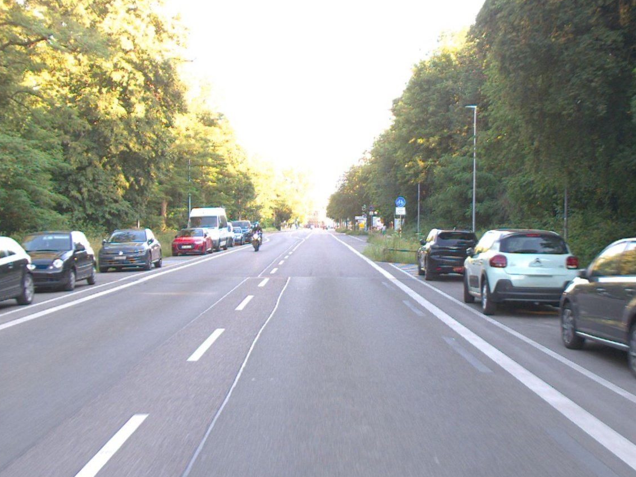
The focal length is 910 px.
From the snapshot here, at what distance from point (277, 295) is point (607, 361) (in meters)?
9.96

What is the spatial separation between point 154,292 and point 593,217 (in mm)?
21449

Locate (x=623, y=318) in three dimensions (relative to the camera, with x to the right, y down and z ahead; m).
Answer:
(3.29, 0.82, 9.68)

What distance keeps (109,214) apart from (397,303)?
4075cm

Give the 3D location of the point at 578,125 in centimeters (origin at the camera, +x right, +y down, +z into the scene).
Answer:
(740, -306, 2551)

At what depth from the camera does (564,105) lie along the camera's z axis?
76.9 ft

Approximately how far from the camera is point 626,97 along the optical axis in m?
23.8

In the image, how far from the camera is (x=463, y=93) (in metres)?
69.2

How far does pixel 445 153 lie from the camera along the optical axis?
2630 inches

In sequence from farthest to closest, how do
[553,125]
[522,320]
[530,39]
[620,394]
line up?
[553,125] → [530,39] → [522,320] → [620,394]

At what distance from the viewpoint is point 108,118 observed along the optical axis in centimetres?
5461

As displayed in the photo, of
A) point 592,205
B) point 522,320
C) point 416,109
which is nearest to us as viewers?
point 522,320

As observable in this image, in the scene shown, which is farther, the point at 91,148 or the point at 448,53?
the point at 448,53

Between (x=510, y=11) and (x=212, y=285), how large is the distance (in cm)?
1003

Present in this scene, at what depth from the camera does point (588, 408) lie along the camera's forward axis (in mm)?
7733

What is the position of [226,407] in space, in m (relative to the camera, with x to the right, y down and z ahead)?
(-0.77, 1.36, 7.71)

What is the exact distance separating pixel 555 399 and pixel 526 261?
774 centimetres

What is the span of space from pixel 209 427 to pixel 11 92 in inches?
1497

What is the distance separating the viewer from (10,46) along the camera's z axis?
3627cm

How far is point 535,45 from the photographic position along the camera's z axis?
2393 cm

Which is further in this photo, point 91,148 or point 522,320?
point 91,148

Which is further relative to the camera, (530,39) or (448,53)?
(448,53)

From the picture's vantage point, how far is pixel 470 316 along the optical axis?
1555cm
